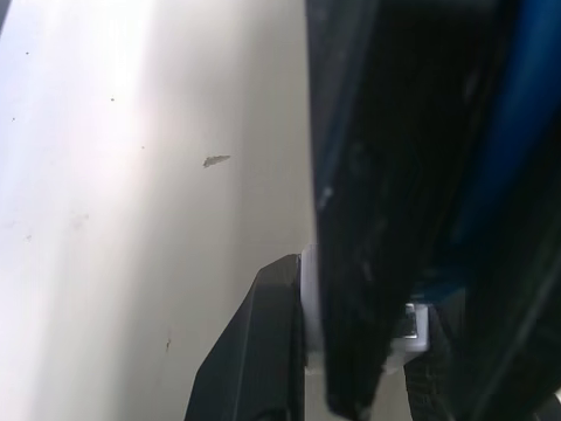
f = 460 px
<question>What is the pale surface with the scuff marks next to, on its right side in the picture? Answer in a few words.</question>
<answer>Blurry dark parts, some blue</answer>
<question>Report the depth value at point 435,381. [inches]</question>
<answer>2.7 in</answer>
<question>Estimate the camera's range to the spot seen at 309,309. [inches]</question>
<answer>2.9 in</answer>
<question>What's the camera's distance to point 160,344 in inches?</question>
<answer>4.5 in</answer>
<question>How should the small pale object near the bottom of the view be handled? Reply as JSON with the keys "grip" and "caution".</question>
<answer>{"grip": "hold it gently by its sides", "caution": "part of it is hidden from view, so check the hold before lifting"}</answer>
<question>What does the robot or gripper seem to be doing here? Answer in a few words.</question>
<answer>Apparently gripping a small object</answer>
<question>How far from point 160,344 is the spot seen at 309,309 in inches?</question>
<answer>2.2 in</answer>
